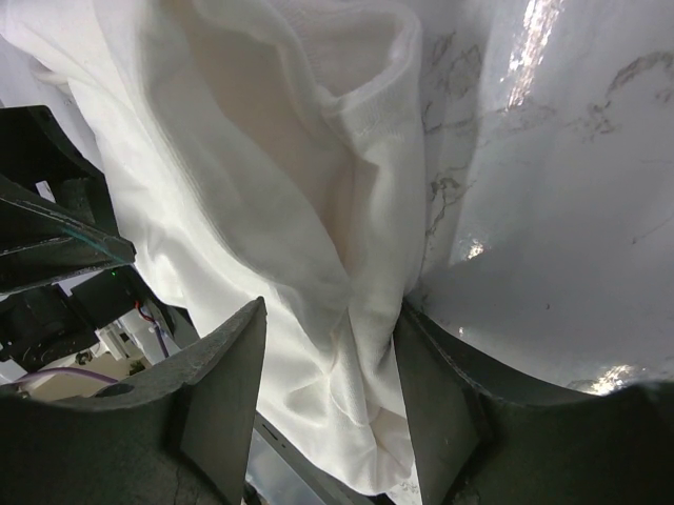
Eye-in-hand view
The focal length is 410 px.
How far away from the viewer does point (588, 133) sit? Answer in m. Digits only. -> 0.076
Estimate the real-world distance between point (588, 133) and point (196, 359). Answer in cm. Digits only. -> 9.3
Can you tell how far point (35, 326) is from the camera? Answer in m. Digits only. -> 0.443
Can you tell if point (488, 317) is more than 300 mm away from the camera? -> No
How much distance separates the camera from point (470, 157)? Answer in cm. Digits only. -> 9.7
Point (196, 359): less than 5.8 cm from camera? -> No
